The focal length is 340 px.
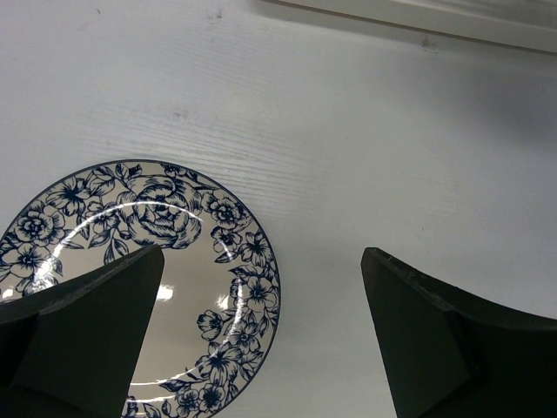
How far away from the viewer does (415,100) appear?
31.1 cm

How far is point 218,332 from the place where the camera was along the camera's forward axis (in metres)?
0.282

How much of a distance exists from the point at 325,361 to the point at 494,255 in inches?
7.64

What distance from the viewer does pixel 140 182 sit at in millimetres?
262

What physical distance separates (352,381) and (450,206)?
18.6cm

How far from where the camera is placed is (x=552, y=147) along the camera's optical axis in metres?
0.336

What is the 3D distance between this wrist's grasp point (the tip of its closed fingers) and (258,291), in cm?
14.0

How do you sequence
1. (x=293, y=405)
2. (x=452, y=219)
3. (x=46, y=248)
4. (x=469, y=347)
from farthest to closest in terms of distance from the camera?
1. (x=452, y=219)
2. (x=293, y=405)
3. (x=46, y=248)
4. (x=469, y=347)

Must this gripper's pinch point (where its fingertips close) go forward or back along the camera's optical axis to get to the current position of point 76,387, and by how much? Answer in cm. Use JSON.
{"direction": "back", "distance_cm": 6.8}

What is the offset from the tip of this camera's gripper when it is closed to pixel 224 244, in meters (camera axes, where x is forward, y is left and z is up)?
(0.130, 0.036, -0.007)

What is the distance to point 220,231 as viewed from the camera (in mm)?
278

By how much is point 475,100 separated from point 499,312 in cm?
30.8

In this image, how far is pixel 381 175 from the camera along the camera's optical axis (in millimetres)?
307

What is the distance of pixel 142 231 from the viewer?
0.269 metres

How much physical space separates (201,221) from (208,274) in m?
0.044

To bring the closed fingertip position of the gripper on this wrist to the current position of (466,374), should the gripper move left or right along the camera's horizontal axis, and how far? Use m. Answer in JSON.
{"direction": "right", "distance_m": 0.048}

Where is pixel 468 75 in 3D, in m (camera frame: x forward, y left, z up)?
(0.319, -0.184, 0.132)

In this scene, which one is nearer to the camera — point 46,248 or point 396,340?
point 396,340

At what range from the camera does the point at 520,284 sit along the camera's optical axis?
33.3cm

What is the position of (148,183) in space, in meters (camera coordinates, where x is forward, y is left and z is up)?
(0.264, 0.099, 0.024)

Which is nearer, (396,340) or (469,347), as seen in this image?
(469,347)

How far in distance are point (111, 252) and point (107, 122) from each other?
0.341ft

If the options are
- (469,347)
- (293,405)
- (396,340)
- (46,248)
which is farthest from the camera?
(293,405)

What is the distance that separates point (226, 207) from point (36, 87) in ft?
0.572

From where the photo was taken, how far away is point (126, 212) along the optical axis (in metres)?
0.267

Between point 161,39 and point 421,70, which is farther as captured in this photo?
point 421,70

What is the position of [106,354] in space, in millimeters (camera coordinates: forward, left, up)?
(97, 49, -40)
